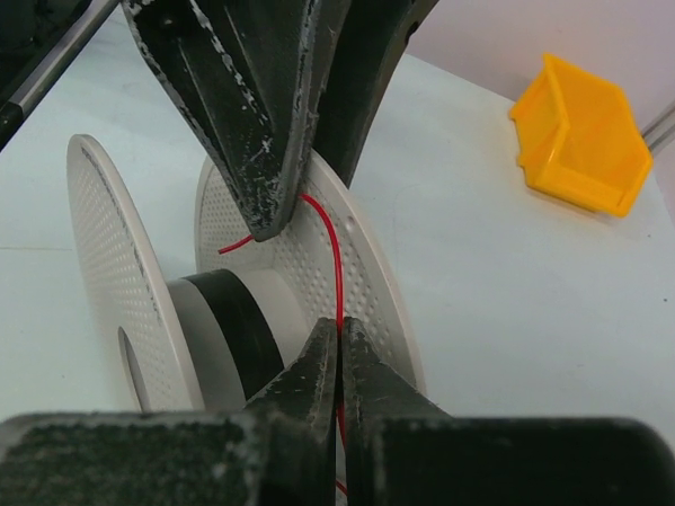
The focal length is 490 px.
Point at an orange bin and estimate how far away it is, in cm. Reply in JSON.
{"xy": [585, 158], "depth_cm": 60.3}
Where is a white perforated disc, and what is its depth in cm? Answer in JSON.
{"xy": [296, 253], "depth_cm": 17.7}
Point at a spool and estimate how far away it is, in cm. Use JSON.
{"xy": [203, 333], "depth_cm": 16.9}
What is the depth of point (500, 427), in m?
0.03
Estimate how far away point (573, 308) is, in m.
0.47
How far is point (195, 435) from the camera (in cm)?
3.4
